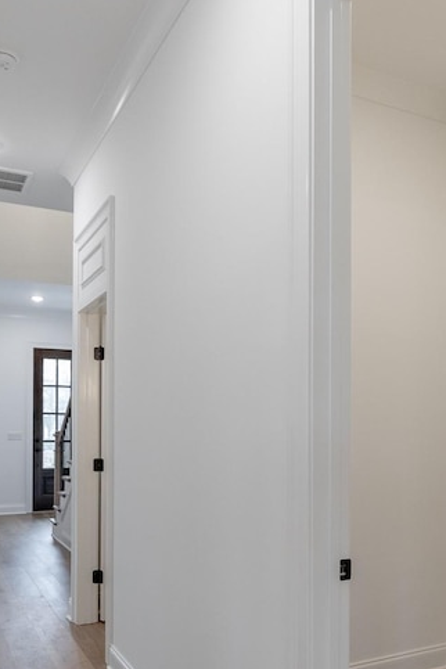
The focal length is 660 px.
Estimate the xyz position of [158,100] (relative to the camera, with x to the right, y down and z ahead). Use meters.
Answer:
(-0.26, -0.95, 2.91)

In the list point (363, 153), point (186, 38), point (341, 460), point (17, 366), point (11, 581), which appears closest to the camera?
point (341, 460)

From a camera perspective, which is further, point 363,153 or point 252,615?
point 363,153

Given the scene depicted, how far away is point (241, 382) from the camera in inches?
78.8

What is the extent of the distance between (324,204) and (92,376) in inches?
110

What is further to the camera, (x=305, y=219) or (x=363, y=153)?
(x=363, y=153)

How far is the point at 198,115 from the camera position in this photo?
2.47m

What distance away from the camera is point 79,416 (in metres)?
4.18

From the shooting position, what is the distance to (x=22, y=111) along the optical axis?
12.3ft

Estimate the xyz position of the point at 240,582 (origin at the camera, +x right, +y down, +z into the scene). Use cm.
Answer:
(5, 77, 193)

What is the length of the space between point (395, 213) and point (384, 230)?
113mm

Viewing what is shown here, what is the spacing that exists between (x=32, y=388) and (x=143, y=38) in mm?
6946

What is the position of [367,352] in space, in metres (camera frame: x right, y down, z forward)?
(0.70, 0.10, 3.15)

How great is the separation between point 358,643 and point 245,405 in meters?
1.70

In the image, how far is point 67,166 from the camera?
4.38m

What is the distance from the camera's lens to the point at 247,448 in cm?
194

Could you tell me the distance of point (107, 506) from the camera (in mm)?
3367

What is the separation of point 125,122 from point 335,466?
231 centimetres

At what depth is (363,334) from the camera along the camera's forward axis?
10.3ft

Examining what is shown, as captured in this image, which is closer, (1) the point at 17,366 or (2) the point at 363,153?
(2) the point at 363,153

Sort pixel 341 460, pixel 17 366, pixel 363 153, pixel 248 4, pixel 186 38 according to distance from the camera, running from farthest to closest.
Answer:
pixel 17 366 > pixel 363 153 > pixel 186 38 > pixel 248 4 > pixel 341 460

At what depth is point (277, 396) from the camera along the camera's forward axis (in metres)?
1.79

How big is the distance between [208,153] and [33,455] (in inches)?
295
